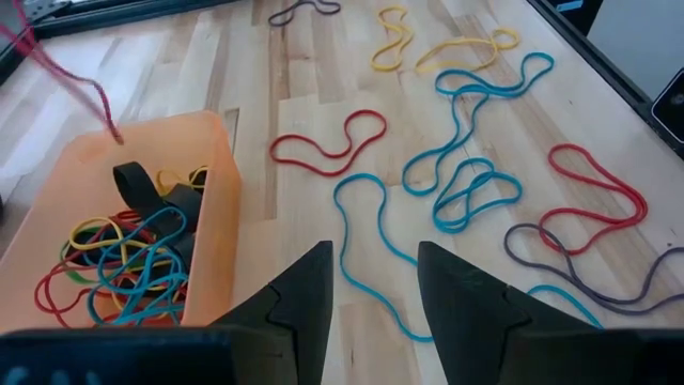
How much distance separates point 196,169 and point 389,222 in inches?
6.97

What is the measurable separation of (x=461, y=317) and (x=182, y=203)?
0.242 m

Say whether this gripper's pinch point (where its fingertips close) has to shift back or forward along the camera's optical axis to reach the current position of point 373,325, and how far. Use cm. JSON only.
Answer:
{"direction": "forward", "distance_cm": 11.1}

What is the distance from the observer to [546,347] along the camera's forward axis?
49 mm

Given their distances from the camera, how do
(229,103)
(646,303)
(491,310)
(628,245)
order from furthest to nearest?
(229,103) → (628,245) → (646,303) → (491,310)

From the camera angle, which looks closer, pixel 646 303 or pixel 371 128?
pixel 646 303

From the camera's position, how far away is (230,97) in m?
0.390

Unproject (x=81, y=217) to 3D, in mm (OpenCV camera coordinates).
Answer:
(-206, 17, 268)

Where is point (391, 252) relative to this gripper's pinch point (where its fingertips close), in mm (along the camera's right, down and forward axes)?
(23, 22, 140)

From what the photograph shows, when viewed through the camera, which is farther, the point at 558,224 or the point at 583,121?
the point at 583,121

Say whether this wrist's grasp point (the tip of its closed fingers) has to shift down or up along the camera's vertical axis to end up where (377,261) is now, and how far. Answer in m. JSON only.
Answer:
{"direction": "down", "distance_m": 0.028}

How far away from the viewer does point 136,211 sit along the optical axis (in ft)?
0.902

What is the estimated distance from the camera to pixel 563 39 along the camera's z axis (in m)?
0.373

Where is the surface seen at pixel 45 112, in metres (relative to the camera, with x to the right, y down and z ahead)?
(-0.373, -0.103, 0.426)

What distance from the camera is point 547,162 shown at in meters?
0.278

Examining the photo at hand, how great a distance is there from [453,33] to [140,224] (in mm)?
384

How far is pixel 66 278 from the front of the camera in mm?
235

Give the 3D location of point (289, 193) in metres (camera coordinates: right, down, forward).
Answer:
(-0.048, -0.002, 0.296)

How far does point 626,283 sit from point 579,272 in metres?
0.026

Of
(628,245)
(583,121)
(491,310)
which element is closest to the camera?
(491,310)

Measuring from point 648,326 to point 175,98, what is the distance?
0.469m

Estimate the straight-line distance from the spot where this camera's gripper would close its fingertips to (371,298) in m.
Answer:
0.132

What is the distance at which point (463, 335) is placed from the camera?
7.5 cm

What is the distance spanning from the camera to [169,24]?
527 millimetres

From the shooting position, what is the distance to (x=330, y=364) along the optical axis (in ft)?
0.690

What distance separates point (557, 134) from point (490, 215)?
106 mm

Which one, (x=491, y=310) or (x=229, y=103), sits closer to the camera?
(x=491, y=310)
